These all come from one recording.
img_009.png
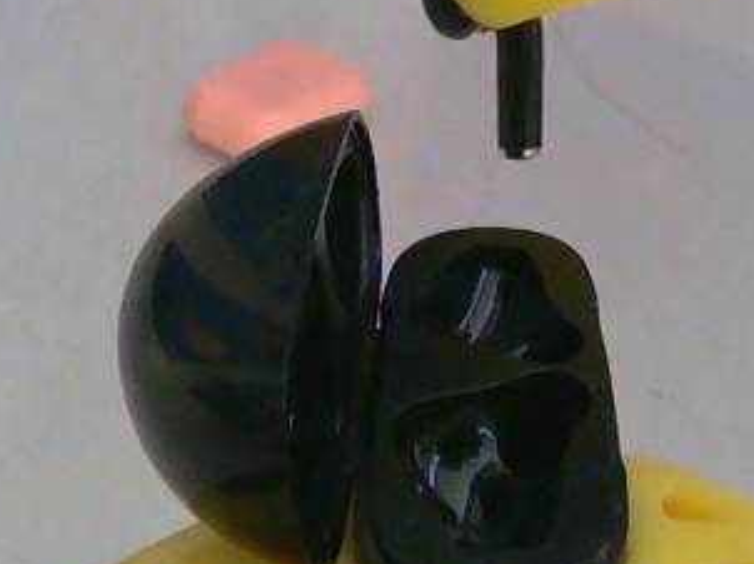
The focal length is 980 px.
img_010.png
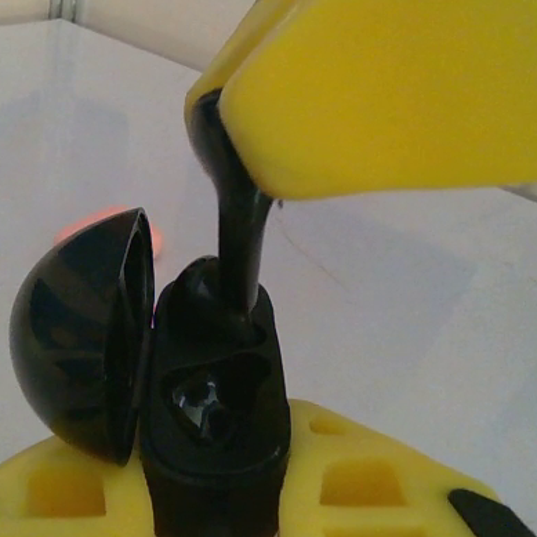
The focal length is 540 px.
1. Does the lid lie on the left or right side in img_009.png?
left
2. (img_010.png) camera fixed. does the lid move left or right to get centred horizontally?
right
